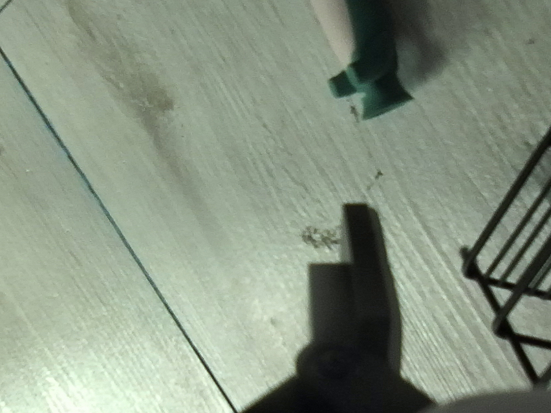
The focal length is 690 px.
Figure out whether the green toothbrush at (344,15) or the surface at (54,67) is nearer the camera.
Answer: green toothbrush at (344,15)
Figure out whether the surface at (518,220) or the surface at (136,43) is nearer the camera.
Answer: surface at (518,220)
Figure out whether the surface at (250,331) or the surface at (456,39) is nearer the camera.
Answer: surface at (456,39)
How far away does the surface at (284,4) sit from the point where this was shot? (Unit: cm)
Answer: 28.2
